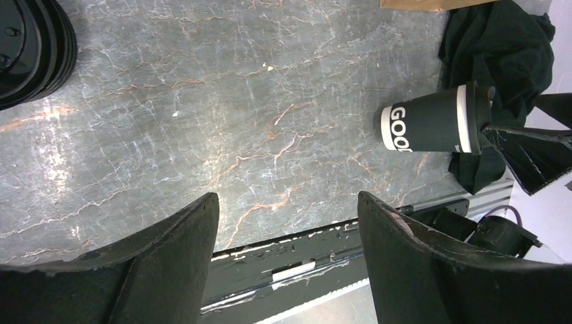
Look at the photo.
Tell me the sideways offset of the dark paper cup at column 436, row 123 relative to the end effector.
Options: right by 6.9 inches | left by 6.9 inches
right by 6.9 inches
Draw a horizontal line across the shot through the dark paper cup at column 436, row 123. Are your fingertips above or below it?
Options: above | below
below
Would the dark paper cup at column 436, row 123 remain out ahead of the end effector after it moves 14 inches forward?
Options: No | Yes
No
